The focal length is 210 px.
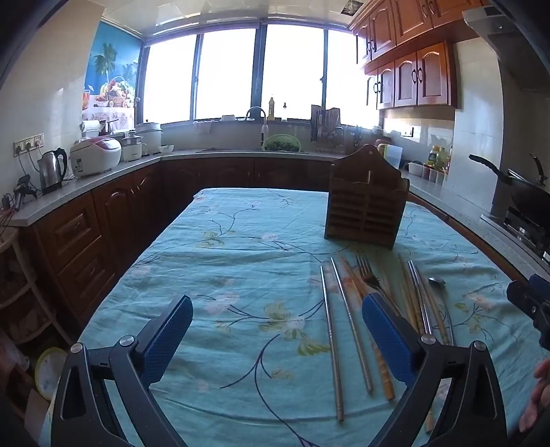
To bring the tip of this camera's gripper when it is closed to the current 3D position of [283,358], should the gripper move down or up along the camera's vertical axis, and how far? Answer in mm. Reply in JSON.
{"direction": "down", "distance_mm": 91}

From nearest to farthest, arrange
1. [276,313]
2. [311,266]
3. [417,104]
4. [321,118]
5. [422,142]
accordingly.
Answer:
1. [276,313]
2. [311,266]
3. [417,104]
4. [422,142]
5. [321,118]

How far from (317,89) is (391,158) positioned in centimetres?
101.3

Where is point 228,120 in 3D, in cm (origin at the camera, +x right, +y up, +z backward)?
(-45.3, 108.9, -181.1)

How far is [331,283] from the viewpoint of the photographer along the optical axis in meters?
0.301

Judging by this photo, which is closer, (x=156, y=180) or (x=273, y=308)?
(x=273, y=308)

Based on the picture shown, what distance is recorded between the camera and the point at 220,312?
244 millimetres

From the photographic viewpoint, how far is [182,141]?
1.895 m

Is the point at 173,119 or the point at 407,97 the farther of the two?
the point at 173,119

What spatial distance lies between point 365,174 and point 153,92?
2.483 m

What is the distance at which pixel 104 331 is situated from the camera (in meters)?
0.181

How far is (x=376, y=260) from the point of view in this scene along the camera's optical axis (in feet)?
1.182

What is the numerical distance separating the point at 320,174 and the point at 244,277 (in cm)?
136.0

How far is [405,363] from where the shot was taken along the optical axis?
2.30 inches

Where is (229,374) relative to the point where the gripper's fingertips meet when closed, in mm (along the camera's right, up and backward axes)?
(-45, -100, -40)

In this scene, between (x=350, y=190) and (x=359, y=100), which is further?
(x=359, y=100)

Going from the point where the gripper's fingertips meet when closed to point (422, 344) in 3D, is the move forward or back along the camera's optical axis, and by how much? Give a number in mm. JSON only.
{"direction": "back", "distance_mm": 72}

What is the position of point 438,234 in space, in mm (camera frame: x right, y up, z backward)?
(454, -1, -475)

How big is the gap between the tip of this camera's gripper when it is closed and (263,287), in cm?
16.4

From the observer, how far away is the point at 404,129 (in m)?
1.586

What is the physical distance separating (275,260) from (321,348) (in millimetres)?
174

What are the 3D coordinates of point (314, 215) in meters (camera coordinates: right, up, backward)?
(0.097, 0.048, -0.534)

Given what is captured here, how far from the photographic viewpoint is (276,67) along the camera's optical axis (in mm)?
1607

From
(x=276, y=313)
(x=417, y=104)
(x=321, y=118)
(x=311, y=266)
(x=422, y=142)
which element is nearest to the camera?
(x=276, y=313)

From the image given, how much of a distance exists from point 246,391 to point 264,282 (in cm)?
16.3

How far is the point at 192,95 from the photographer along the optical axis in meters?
1.724

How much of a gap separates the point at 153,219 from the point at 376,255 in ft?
4.967
